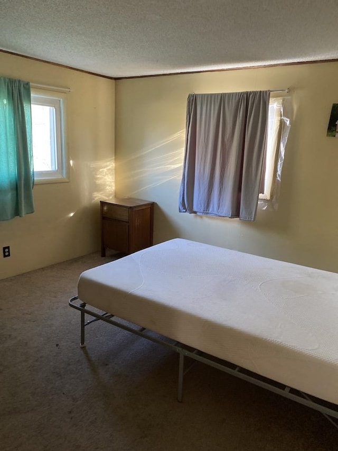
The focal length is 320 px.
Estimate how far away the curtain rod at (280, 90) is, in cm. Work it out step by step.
Edge pixels: (269, 92), (289, 90)
Physical span ≈ 18.5 cm
Span in pixels = √((289 − 269)² + (92 − 90)²) = 20 px
Distance from the camera = focal length × physical span ÷ span in pixels = 320 × 18.5 ÷ 20 = 296.0 cm
